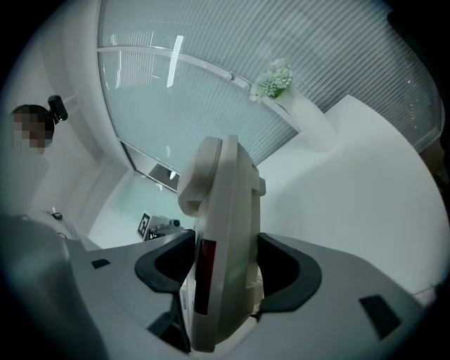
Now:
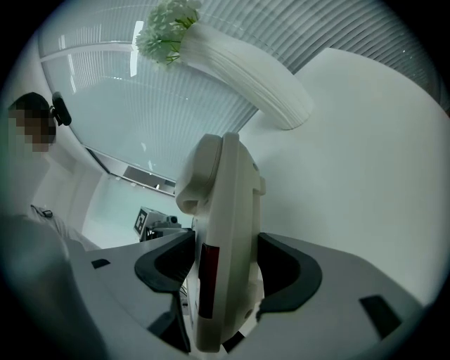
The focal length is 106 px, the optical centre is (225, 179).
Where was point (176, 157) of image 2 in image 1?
hidden
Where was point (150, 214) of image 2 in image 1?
moved
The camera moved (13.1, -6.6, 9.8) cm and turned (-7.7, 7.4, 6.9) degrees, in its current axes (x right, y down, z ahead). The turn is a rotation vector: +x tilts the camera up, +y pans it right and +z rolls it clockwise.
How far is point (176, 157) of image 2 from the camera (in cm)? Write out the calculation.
Same point in image 1: hidden, so can't triangulate
Depth by eye ≈ 71.4 cm
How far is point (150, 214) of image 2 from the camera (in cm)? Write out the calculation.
Same point in image 1: it moved, so can't triangulate
Depth by eye ≈ 19.9 cm
